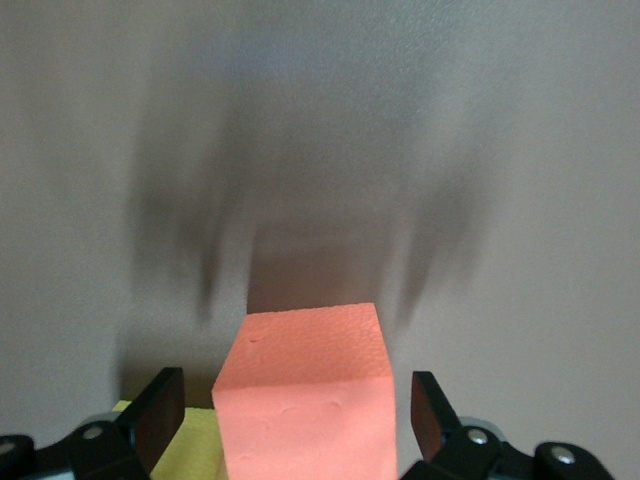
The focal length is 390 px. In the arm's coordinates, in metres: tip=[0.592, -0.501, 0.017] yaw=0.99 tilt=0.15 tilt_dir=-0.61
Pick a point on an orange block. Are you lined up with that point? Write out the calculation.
Orange block: pixel (305, 390)
Going straight down, the gripper lands at: (298, 390)
Offset right in the picture ≈ 0.006 m
Offset up in the picture ≈ 0.028 m
Picture right, in the arm's axes = (cos(yaw), sin(yaw)) = (cos(0.99), sin(0.99)) = (0.549, 0.836)
Picture up, in the arm's axes = (-sin(yaw), cos(yaw)) = (-0.836, 0.549)
Move = offset right × picture right + offset up × picture up = 0.006 × (0.549, 0.836) + 0.028 × (-0.836, 0.549) = (-0.020, 0.020) m
Goal = tip + move = (0.592, -0.501) + (-0.020, 0.020) = (0.572, -0.481) m
Length of the move = √((-0.020)² + 0.020²) = 0.028 m
Lined up (within 0.02 m)? 0.028 ≥ 0.02, so no
